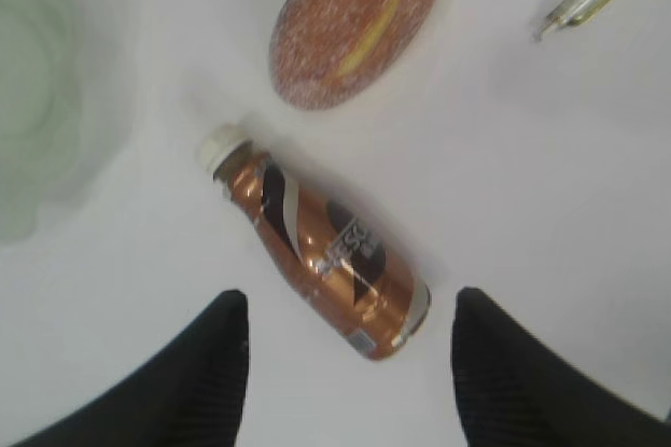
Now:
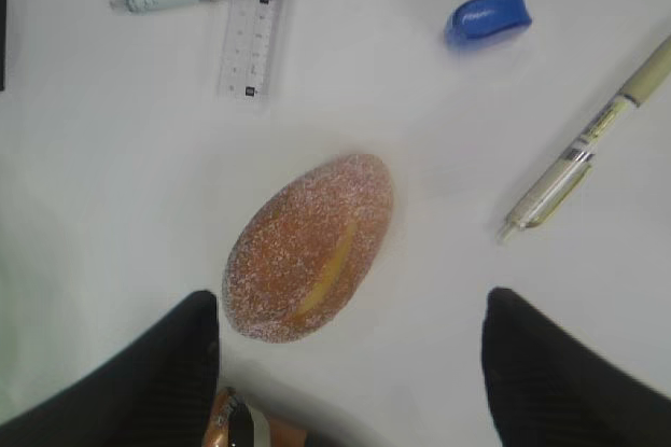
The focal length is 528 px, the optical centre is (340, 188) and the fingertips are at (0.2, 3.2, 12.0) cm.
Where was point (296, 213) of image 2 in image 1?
out of view
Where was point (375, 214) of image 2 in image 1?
out of view
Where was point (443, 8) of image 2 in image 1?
out of view
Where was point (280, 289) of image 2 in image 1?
[324, 44]
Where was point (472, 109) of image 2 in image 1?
out of view
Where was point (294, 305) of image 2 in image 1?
[334, 64]
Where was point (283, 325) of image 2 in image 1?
[322, 86]
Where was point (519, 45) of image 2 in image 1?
out of view
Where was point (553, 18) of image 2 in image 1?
out of view
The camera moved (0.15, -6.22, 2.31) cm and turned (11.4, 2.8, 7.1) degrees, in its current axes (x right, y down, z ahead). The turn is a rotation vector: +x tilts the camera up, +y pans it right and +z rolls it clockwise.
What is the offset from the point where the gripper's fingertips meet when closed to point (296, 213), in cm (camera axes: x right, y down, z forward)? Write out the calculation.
Match in image 1: out of view, so can't triangulate
Depth by eye ≈ 24.1 cm
Right of the camera = (x - centre x) × depth / focal length = (296 - 340) × 24.1 / 528 = -2.0 cm
Down from the camera = (y - centre y) × depth / focal length = (213 - 188) × 24.1 / 528 = 1.1 cm
From the fingertips = (right, down, depth) - fingertips = (-2.0, 1.1, 24.1) - (0.2, 3.2, 12.0) = (-2.2, -2.1, 12.1) cm
Between the fingers? no
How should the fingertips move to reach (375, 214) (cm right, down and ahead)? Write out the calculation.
Match in image 1: out of view, so can't triangulate
Depth by eye ≈ 25.1 cm
Right of the camera = (x - centre x) × depth / focal length = (375 - 340) × 25.1 / 528 = 1.7 cm
Down from the camera = (y - centre y) × depth / focal length = (214 - 188) × 25.1 / 528 = 1.2 cm
From the fingertips = (right, down, depth) - fingertips = (1.7, 1.2, 25.1) - (0.2, 3.2, 12.0) = (1.5, -2.0, 13.1) cm
Between the fingers? no
